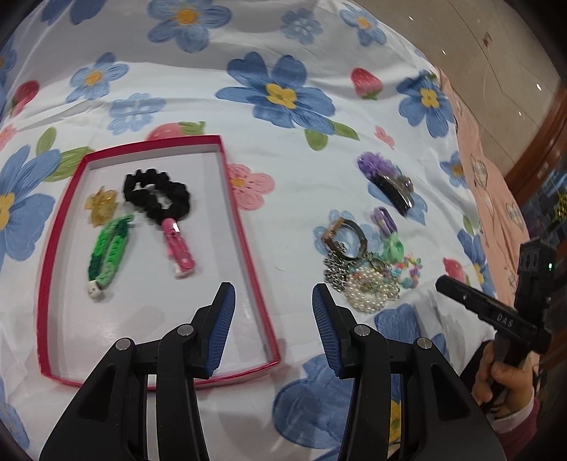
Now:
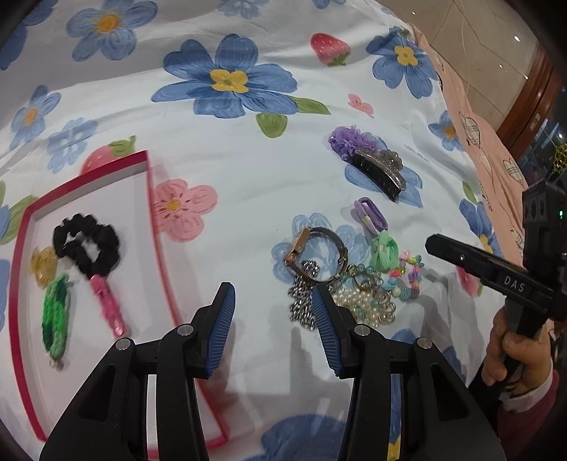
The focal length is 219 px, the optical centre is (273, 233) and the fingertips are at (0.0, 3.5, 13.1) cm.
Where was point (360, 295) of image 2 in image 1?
[375, 273]
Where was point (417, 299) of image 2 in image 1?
[416, 289]
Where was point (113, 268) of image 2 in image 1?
[182, 218]
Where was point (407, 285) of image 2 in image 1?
[409, 277]
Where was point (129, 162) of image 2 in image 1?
[203, 141]
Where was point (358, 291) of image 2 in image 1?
[374, 271]
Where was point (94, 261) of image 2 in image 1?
[166, 209]
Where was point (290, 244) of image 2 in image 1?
[326, 229]
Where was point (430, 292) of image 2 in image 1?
[426, 286]
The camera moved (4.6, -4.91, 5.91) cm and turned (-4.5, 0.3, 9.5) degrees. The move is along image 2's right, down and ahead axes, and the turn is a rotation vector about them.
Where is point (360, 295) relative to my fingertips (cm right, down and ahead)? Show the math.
In image 1: (375, 273)
Lens distortion: too large to triangulate
Depth by eye ~ 18.7 cm
Right of the camera ~ 8.1 cm
Down from the camera ~ 5.8 cm
From the fingertips = (right, down, depth) - fingertips = (8.1, 5.8, 18.7) - (0.0, 3.5, 13.1) = (8.1, 2.3, 5.6) cm
Between the fingers? no
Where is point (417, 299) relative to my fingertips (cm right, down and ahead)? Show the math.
In image 1: (416, 289)
Lens distortion: too large to triangulate
Depth by eye ~ 19.4 cm
Right of the camera ~ 15.8 cm
Down from the camera ~ 7.3 cm
From the fingertips = (right, down, depth) - fingertips = (15.8, 7.3, 19.4) - (0.0, 3.5, 13.1) = (15.8, 3.8, 6.3) cm
Between the fingers? no
